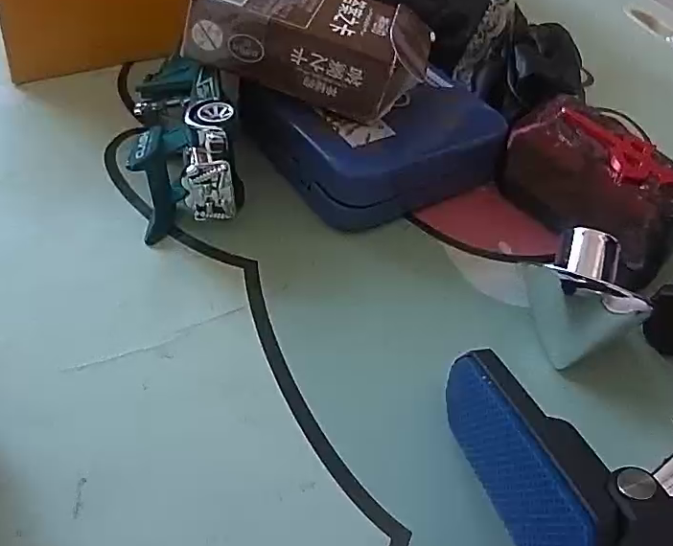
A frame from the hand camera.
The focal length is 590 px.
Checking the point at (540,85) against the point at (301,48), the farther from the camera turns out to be the point at (540,85).
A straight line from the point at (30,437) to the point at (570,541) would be 9.4 cm long.
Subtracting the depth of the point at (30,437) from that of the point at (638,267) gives 3.9 cm.
